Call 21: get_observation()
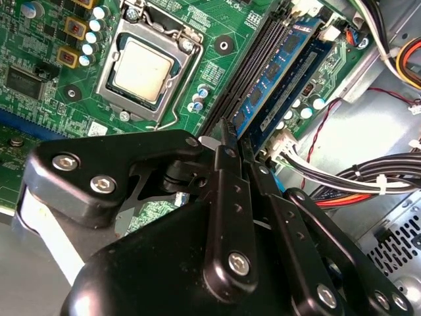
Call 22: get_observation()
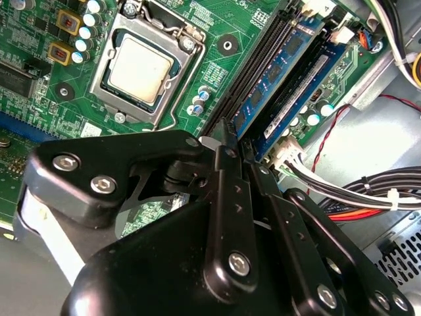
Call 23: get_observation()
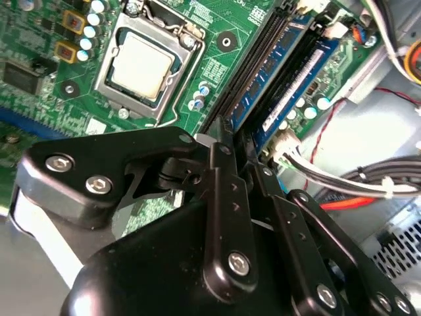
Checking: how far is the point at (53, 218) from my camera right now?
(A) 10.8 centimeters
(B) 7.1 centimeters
(B)
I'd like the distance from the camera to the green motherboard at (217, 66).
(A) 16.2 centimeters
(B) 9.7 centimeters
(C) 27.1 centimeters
(A)
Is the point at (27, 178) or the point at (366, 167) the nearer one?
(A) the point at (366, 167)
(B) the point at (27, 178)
(B)
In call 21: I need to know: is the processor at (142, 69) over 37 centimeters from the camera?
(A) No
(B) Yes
(A)
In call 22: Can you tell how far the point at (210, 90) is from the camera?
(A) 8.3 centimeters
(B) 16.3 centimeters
(B)
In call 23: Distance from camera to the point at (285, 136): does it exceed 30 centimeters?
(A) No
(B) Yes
(A)
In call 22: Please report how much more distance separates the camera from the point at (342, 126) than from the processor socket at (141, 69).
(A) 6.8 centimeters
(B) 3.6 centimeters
(B)
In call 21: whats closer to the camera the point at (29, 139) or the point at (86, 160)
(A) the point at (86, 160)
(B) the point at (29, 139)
(A)
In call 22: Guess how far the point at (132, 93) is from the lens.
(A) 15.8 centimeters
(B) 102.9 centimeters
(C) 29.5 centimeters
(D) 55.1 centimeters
(A)
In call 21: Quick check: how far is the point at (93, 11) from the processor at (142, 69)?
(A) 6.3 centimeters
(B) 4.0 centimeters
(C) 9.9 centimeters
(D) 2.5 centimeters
(B)
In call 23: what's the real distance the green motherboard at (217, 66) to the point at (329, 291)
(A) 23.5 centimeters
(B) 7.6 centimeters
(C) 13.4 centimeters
(C)
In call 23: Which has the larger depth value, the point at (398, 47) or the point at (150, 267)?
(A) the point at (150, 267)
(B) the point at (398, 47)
(B)
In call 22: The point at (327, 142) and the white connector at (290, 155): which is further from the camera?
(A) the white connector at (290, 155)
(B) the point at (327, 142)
(B)
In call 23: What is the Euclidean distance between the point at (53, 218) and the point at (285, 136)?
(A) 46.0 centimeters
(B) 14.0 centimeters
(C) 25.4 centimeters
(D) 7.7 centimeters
(B)
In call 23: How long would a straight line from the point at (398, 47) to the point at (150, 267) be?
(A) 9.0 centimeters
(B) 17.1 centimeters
(B)
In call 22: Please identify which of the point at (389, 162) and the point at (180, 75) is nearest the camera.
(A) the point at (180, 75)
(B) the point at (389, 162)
(A)
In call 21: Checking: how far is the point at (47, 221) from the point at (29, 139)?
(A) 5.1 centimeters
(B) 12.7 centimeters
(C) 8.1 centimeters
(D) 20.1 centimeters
(B)
